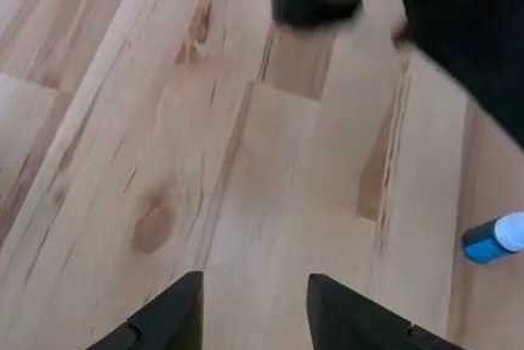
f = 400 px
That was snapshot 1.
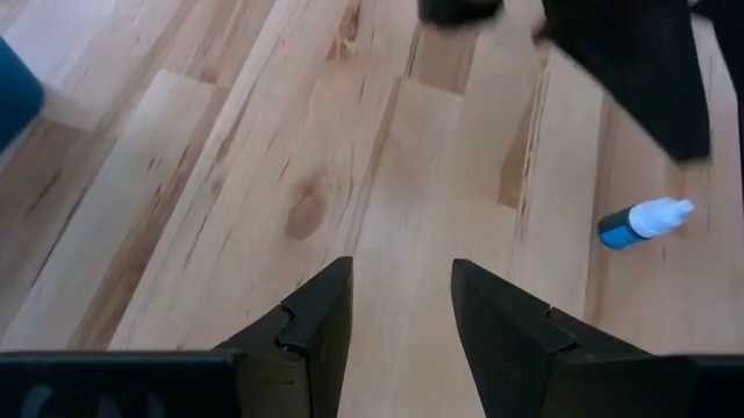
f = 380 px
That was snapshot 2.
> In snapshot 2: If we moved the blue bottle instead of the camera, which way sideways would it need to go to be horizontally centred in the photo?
left
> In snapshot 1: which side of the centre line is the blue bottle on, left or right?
right
